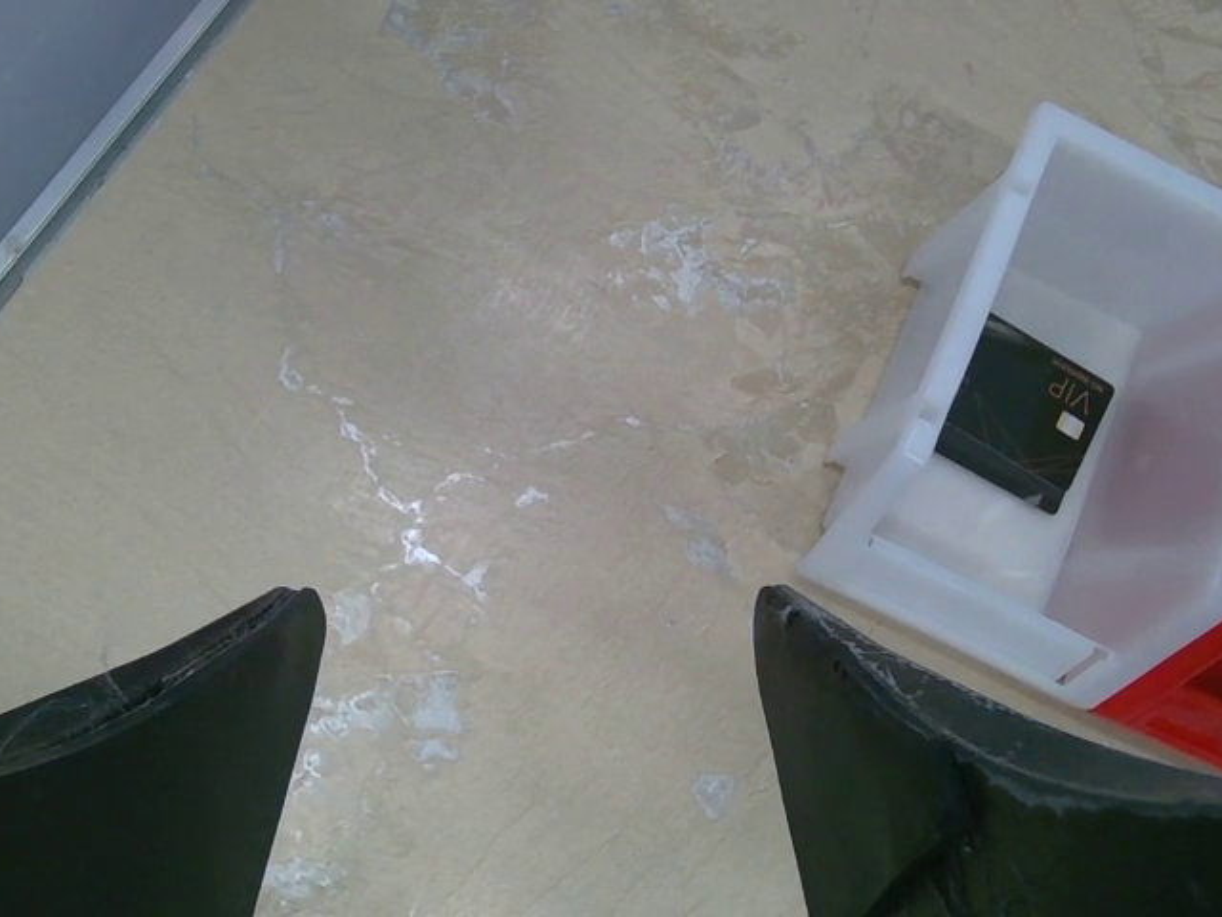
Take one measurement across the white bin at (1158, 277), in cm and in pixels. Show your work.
Actual size ≈ 18.6 cm
Edges: (966, 652), (1194, 179)
Apparent size = √((1194 - 966)² + (652 - 179)²) = 525 px
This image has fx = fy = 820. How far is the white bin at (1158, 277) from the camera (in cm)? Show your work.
Depth = focal length × actual size / apparent size = 820 × 18.6 / 525 = 29.1 cm
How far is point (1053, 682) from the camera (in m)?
0.299
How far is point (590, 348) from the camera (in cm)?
33.8
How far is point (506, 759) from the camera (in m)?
0.310
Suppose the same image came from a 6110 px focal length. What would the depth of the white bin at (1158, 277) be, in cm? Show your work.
Depth = focal length × actual size / apparent size = 6110 × 18.6 / 525 = 216.5 cm
